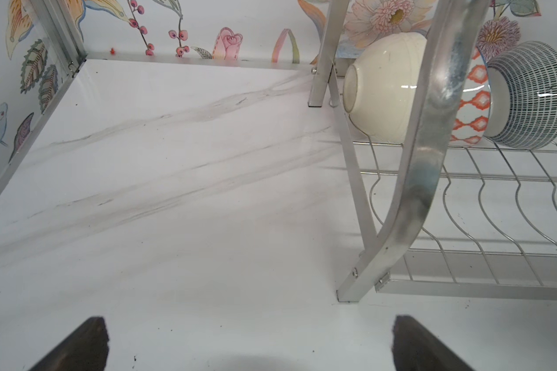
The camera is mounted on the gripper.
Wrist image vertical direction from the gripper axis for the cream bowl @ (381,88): up
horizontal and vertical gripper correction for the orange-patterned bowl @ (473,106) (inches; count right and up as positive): 8.8, 0.3
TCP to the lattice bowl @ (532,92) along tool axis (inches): 9.1
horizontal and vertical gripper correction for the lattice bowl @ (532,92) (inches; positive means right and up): 11.3, 0.7
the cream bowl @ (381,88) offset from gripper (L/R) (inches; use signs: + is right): 5.3
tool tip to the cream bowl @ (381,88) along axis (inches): 9.3
